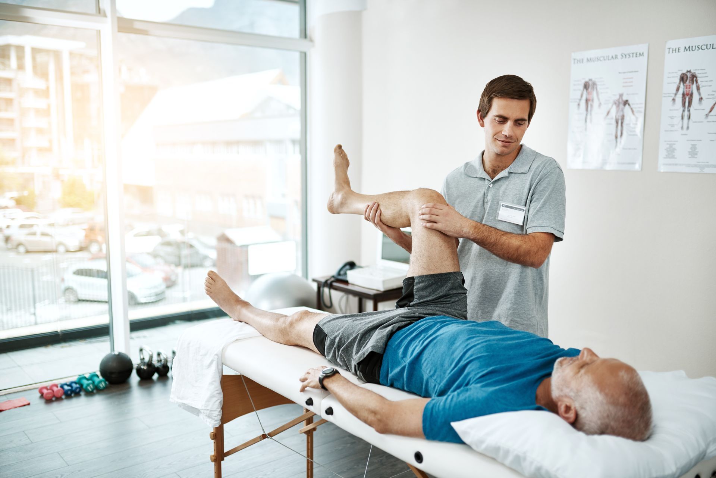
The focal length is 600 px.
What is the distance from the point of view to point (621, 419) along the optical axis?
4.06 ft

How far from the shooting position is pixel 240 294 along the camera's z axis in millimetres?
4043

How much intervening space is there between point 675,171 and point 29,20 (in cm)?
312

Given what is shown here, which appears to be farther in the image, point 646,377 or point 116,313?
point 116,313

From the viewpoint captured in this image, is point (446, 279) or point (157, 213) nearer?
point (446, 279)

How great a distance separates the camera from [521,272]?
74.9 inches

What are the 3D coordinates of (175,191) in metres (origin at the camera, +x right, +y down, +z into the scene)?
(-1.14, -0.29, 3.76)

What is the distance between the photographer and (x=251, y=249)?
410cm

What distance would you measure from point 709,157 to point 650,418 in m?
1.33

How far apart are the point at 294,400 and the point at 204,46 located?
2747 mm

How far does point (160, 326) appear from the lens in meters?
3.83

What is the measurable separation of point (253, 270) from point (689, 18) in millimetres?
2899

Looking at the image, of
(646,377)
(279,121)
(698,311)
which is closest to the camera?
(646,377)

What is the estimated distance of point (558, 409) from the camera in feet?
4.39

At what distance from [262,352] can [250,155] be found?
2351 mm

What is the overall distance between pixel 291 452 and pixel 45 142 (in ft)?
6.91

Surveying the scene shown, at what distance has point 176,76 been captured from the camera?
3.68m

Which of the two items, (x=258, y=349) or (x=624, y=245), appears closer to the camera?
(x=258, y=349)

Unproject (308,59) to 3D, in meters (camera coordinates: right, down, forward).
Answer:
(-0.34, -1.23, 4.12)

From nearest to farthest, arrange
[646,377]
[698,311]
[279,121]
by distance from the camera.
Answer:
1. [646,377]
2. [698,311]
3. [279,121]

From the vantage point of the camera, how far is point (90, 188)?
3379 mm

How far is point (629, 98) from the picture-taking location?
7.95ft

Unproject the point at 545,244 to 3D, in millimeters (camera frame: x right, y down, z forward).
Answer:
(561, 17, 1794)
